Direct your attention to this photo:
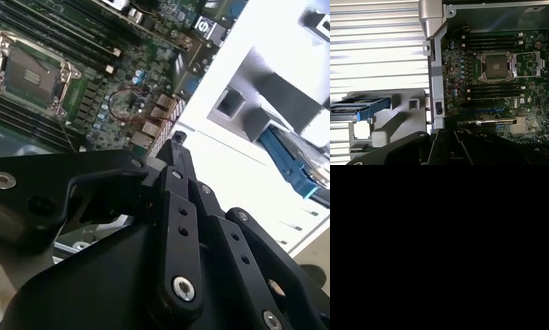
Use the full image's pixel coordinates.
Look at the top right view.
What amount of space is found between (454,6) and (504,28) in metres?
0.190

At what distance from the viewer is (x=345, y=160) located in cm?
38.7

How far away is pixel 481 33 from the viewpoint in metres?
0.351

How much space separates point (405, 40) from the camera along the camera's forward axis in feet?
1.217

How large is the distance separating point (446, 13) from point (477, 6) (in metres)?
0.050

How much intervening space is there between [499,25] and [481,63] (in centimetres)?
9.5

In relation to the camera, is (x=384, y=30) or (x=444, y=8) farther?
(x=384, y=30)

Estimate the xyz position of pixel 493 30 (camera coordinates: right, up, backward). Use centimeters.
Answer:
(13.8, 13.7, -34.5)

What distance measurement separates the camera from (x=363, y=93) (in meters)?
0.376

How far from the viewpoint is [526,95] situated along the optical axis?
361 mm

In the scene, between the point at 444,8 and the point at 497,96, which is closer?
the point at 444,8

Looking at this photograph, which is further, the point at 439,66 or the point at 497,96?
the point at 497,96

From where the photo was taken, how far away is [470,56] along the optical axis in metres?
0.348

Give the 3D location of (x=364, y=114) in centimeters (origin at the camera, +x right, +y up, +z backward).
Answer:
(-12.6, -4.9, -22.3)

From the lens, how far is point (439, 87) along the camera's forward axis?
0.207 metres

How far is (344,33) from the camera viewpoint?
371mm

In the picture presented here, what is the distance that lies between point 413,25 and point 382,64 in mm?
138
